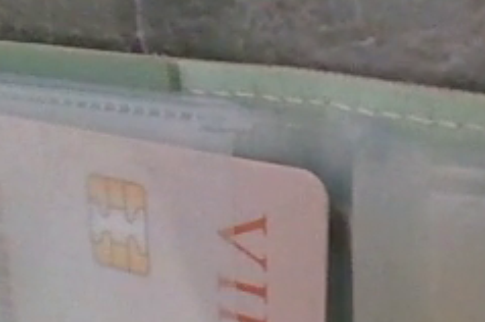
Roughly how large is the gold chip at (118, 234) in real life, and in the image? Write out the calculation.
Actual size ≈ 1.2 cm
Endpoints: (115, 179), (120, 270)
Size in pixels = √((120 − 115)² + (270 − 179)²) = 91 px
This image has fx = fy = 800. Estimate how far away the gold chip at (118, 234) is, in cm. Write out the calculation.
Distance from the camera = focal length × actual size / size in pixels = 800 × 1.2 / 91 = 10.5 cm
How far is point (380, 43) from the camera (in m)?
0.08
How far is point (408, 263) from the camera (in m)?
0.08
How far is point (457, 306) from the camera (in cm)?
8.3
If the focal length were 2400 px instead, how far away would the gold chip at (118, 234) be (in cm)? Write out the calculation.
Distance from the camera = focal length × actual size / size in pixels = 2400 × 1.2 / 91 = 31.6 cm
